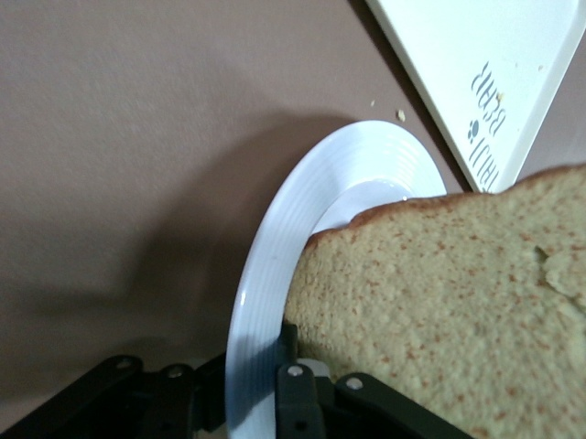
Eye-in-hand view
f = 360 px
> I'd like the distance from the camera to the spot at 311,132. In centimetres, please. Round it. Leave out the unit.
19
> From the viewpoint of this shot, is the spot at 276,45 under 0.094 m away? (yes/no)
No
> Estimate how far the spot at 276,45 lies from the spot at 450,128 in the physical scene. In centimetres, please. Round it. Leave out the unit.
18
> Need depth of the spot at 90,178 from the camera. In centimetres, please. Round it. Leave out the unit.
12
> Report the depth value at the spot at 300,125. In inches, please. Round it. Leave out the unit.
7
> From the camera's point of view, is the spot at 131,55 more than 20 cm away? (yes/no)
No
